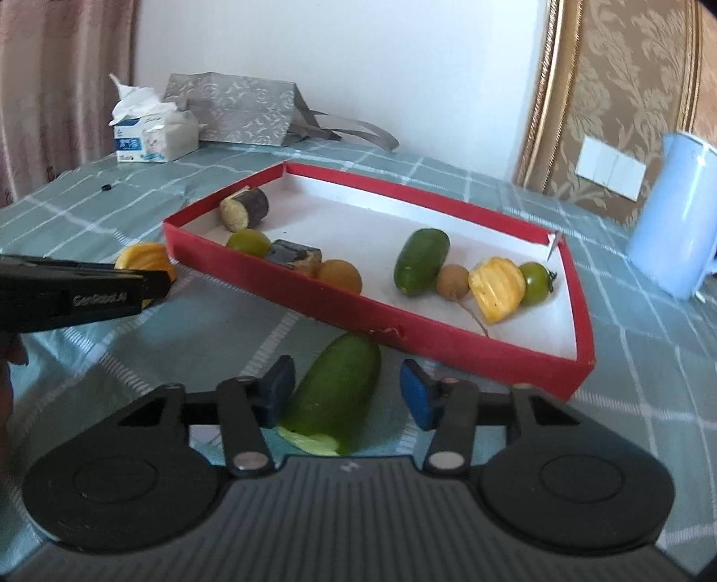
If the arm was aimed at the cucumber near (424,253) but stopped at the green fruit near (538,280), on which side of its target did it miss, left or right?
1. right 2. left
1
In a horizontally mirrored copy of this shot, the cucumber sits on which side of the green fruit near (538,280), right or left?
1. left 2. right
2
